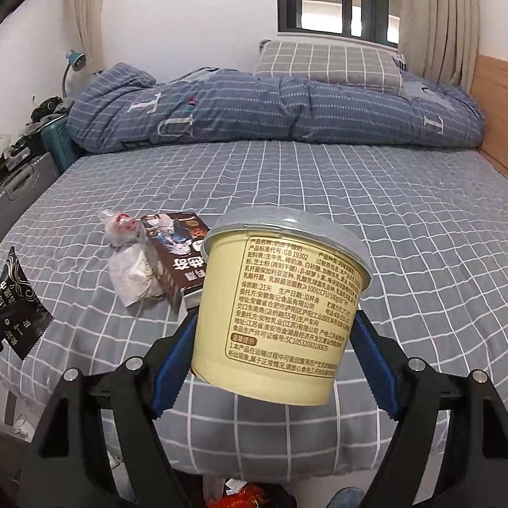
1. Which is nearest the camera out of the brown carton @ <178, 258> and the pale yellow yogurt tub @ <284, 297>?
The pale yellow yogurt tub
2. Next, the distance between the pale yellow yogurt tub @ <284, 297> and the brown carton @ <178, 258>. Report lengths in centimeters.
22.1cm
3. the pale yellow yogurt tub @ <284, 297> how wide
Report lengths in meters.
0.061m
